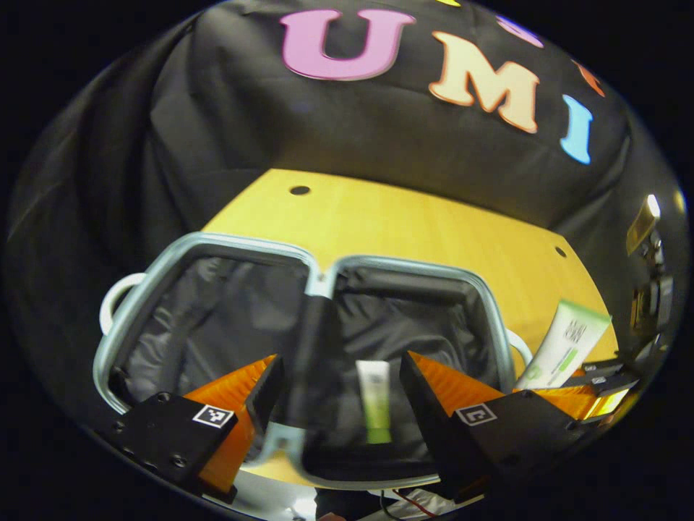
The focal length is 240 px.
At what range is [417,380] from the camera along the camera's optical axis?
0.327 feet

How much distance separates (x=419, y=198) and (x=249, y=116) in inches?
21.25

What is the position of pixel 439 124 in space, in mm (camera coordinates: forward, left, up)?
(445, -231, 384)

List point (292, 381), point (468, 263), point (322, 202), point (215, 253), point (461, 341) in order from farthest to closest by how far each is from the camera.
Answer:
point (322, 202) → point (468, 263) → point (215, 253) → point (461, 341) → point (292, 381)

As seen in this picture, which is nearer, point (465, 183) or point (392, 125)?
point (392, 125)

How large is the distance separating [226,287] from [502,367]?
13.85 inches

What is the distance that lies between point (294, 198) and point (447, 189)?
16.97 inches

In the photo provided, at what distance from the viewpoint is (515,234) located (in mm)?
550

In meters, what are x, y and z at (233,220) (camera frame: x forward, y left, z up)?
(0.438, 0.238, 0.097)

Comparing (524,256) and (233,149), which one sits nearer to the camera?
(524,256)

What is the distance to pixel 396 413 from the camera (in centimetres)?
19.2

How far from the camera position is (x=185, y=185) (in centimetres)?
60.6

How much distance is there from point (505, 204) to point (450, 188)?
0.694 ft

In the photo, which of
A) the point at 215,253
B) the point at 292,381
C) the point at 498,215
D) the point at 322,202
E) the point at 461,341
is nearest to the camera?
the point at 292,381

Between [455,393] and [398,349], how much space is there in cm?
18.1

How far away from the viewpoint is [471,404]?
69mm

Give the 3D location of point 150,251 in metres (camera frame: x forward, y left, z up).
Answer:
(0.591, 0.683, 0.041)

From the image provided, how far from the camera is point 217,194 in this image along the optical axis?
0.67 metres

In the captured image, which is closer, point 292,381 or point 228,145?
point 292,381

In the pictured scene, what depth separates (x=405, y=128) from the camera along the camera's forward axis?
0.47 meters

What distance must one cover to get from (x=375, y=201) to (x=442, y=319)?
1.220 ft

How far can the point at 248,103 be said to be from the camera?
0.44m

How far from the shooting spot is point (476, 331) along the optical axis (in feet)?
0.82
